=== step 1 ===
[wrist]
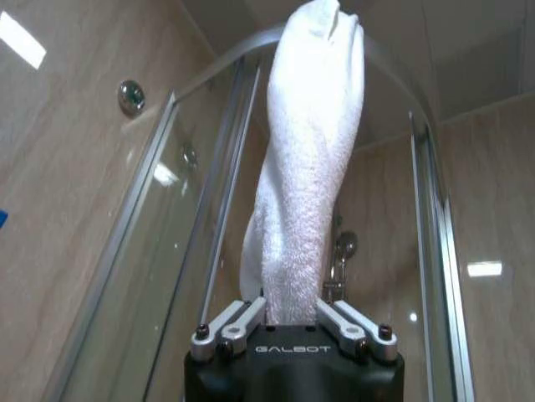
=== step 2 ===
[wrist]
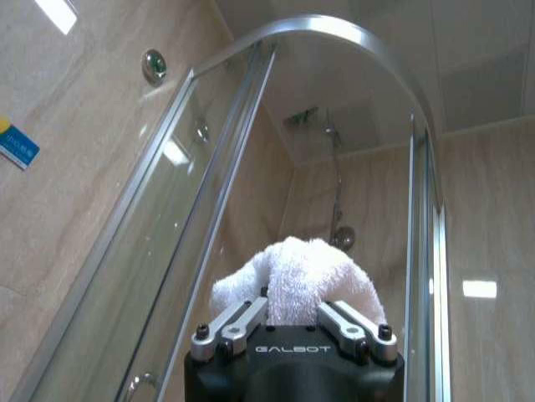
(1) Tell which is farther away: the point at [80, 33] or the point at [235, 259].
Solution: point at [235, 259]
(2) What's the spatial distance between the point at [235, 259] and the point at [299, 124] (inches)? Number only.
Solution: 27.9
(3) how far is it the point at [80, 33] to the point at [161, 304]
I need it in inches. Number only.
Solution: 28.4
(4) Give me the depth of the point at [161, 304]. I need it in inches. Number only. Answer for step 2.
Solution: 22.9
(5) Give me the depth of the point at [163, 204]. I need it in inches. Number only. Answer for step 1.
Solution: 38.5
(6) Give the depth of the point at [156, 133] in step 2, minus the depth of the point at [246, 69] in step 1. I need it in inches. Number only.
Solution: 5.5
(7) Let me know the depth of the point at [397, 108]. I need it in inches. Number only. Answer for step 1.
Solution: 52.5
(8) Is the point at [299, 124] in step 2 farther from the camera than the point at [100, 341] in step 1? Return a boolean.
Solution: true
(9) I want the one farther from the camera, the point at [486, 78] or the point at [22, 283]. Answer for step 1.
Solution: point at [486, 78]
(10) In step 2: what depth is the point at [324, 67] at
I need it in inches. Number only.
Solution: 53.3
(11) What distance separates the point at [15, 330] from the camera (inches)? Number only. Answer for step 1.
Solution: 26.0
